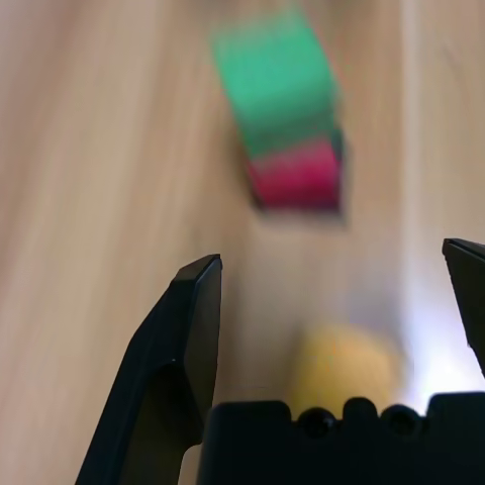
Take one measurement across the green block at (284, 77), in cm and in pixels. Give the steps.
Actual size ≈ 4.2 cm
Endpoints: (229, 99), (327, 62)
Size in the image = sqrt((327 - 229)^2 + (99 - 62)^2) = 105 px
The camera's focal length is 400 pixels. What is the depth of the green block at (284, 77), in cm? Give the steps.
Depth = focal length * actual size / size in the image = 400 * 4.2 / 105 = 16.0 cm
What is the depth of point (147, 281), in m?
0.22
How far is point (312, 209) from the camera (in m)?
0.22
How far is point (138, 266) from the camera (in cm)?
22.3
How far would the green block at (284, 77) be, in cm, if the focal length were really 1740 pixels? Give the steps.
Depth = focal length * actual size / size in the image = 1740 * 4.2 / 105 = 69.6 cm
